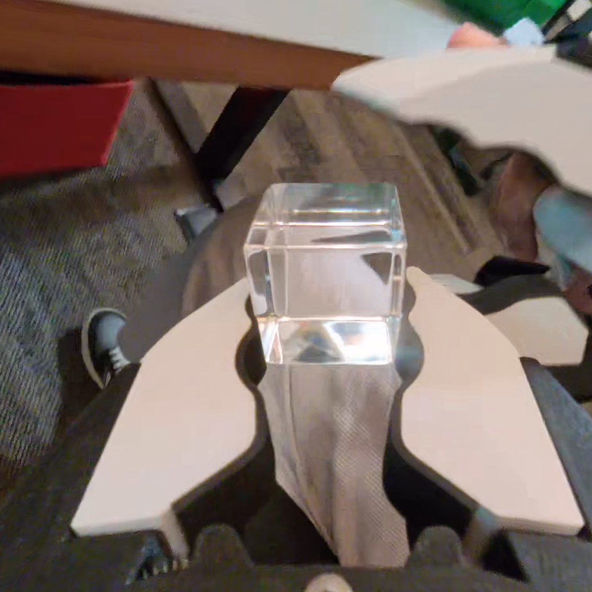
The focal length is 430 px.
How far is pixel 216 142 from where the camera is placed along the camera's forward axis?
41.06 inches

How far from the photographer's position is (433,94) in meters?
0.11

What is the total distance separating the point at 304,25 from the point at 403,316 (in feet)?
0.65

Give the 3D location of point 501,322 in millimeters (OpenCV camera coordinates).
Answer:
(68, 9, 132)

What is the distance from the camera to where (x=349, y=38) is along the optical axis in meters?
0.26

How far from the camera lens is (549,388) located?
0.08m

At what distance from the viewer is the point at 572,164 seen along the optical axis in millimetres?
110

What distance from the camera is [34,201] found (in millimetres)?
870

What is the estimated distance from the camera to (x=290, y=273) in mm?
103

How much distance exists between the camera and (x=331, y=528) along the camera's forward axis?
0.31 meters

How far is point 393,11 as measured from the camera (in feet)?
1.05

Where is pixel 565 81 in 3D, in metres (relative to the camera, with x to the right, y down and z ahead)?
(0.068, -0.053, 0.102)

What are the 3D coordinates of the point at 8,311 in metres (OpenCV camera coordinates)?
(-0.473, 0.029, 0.770)
